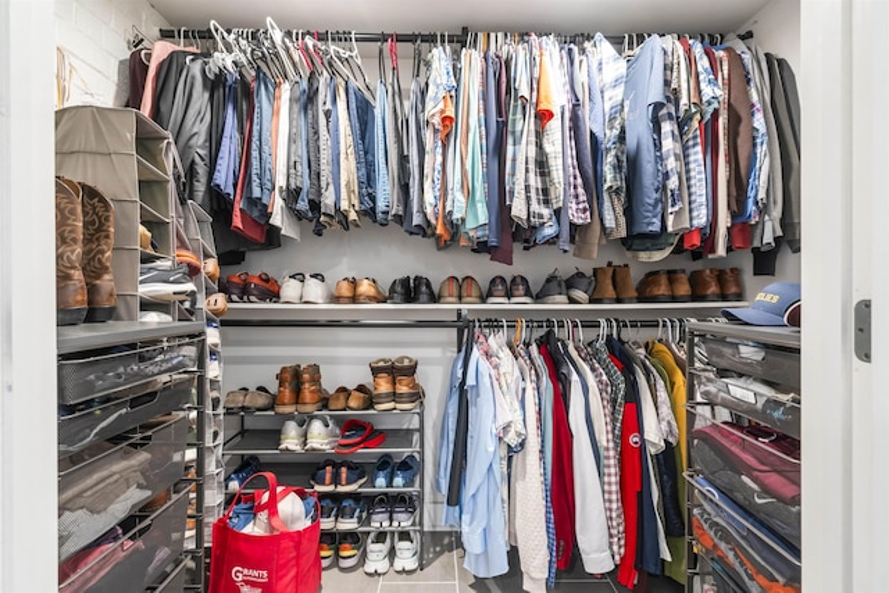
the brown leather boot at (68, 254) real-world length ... 312 millimetres
